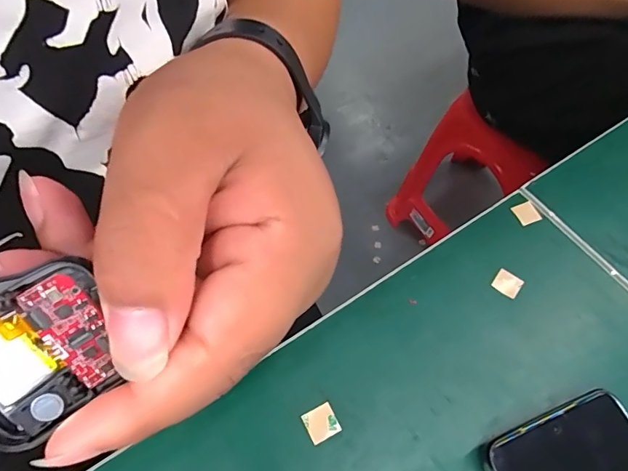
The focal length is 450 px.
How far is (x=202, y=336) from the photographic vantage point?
0.367 ft

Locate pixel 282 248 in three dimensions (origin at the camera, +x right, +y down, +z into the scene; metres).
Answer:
(-0.008, 0.004, 0.117)

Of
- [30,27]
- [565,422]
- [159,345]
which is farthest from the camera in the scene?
[565,422]

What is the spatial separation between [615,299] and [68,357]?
0.933 feet

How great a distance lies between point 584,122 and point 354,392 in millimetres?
453

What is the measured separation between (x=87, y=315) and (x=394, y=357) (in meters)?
0.169

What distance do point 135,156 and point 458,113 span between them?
2.672 ft

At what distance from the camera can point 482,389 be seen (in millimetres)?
234

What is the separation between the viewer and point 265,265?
115 mm

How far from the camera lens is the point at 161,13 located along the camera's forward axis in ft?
0.567

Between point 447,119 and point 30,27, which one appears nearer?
point 30,27

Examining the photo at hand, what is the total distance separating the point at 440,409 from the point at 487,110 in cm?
59.4

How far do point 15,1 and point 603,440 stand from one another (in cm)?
29.3

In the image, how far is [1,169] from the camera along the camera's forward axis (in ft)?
0.554

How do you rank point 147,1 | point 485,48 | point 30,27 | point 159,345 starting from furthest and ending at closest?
point 485,48 → point 147,1 → point 30,27 → point 159,345

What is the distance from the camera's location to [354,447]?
0.217 m

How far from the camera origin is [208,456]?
214 mm

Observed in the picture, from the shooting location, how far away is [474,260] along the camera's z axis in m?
0.278

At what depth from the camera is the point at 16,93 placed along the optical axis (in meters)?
0.156

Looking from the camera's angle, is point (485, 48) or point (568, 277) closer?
point (568, 277)

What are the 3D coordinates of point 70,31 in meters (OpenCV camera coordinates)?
(-0.081, -0.068, 0.155)

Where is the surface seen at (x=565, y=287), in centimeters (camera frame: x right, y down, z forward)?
(15.3, 3.2, 26.7)

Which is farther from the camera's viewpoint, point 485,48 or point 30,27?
point 485,48
